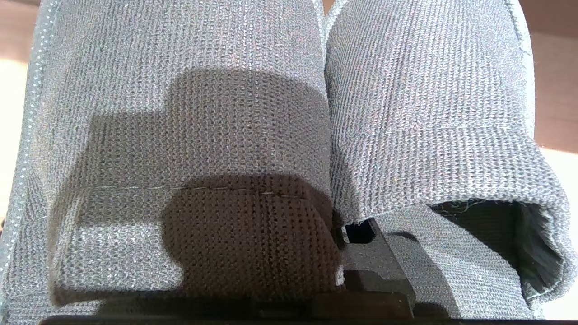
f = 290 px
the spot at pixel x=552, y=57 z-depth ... 0.65 m
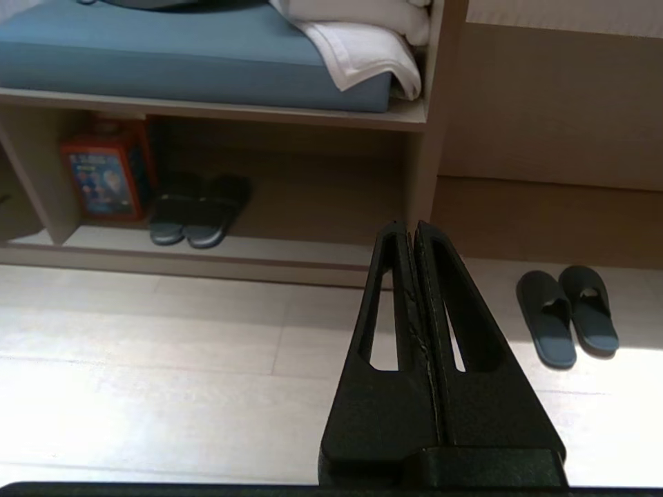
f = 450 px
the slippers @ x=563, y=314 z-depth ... 0.96 m
